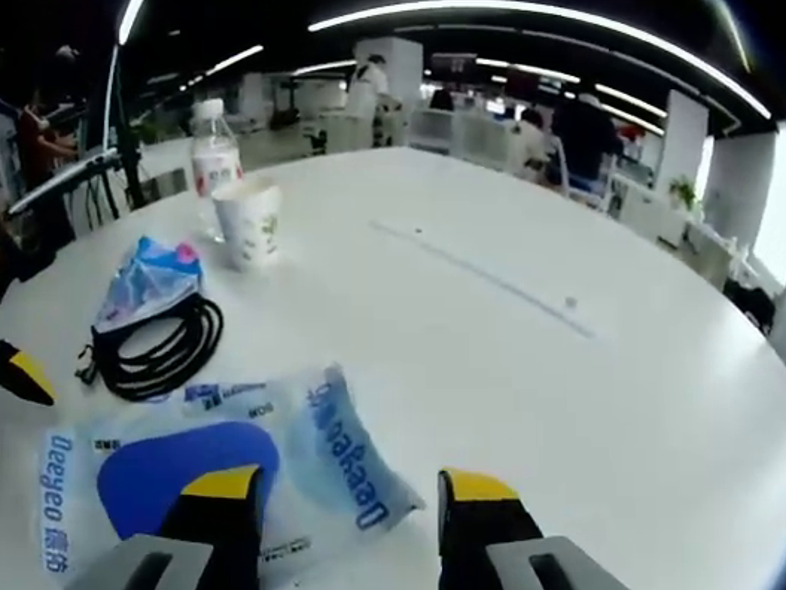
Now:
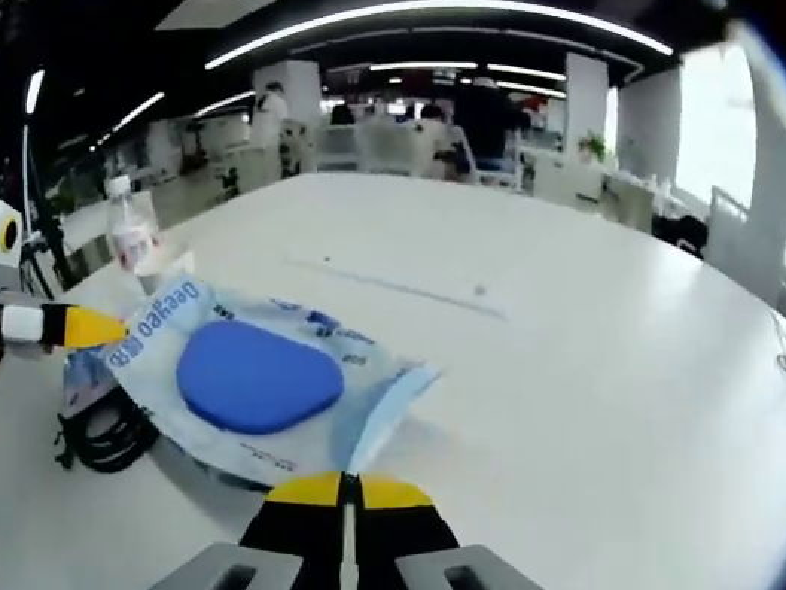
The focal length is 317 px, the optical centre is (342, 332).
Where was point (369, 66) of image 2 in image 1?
[475, 58]
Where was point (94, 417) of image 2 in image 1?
[131, 338]
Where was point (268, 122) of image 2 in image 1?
[366, 93]
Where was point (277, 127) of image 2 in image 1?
[374, 99]
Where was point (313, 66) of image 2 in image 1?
[418, 47]
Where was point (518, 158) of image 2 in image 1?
[610, 184]
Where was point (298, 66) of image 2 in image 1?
[403, 44]
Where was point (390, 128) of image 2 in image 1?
[488, 124]
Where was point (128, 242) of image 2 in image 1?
[209, 167]
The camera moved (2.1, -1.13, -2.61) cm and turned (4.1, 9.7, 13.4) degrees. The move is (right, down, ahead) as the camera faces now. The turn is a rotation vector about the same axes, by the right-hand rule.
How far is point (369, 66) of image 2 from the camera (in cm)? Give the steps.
Match in image 1: (475, 58)
Lens distortion: too large to triangulate
Depth by eye ≈ 238.1 cm
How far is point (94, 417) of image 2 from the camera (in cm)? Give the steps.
Match in image 1: (131, 338)
Lens distortion: too large to triangulate
Depth by eye ≈ 21.6 cm
